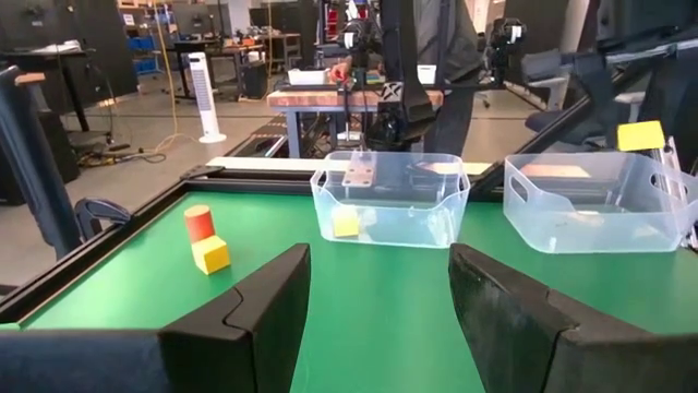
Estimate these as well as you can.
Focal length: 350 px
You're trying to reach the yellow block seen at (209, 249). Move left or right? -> Left
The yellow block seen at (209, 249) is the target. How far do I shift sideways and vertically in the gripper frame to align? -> 171mm to the left, 134mm down
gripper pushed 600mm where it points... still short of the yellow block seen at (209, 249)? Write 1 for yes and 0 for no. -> 0
